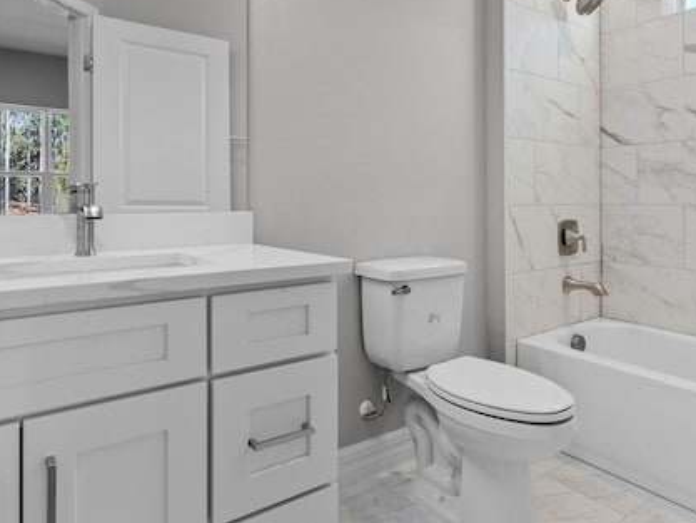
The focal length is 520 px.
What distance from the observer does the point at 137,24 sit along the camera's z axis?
141cm

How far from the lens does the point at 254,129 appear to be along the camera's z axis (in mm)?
1605

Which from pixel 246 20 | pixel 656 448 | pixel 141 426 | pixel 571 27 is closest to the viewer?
pixel 141 426

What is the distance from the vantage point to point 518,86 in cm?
222

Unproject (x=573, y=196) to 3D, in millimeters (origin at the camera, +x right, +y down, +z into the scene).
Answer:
(1104, -324, 2517)

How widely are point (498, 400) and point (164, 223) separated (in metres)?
1.07

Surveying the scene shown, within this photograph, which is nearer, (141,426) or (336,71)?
(141,426)

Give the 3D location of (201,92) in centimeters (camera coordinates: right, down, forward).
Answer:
(-44, -51, 152)

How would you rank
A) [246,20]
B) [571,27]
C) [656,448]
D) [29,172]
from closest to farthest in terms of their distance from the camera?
1. [29,172]
2. [246,20]
3. [656,448]
4. [571,27]

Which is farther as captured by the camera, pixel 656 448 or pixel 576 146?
pixel 576 146

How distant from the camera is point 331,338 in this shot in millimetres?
1167

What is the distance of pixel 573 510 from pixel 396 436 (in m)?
0.65

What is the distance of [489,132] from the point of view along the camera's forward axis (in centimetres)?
224

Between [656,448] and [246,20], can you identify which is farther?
[656,448]

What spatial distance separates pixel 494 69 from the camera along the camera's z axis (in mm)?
2185

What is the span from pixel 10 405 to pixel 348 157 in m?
1.30

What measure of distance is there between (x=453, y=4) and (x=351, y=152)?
2.81 ft

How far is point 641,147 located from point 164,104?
87.7 inches

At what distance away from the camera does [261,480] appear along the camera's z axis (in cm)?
108

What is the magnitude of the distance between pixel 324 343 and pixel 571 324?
1804 mm

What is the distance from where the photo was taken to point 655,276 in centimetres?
251

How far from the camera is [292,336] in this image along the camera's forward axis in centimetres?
110

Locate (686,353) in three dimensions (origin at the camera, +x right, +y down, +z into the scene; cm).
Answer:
(151, 40, 235)
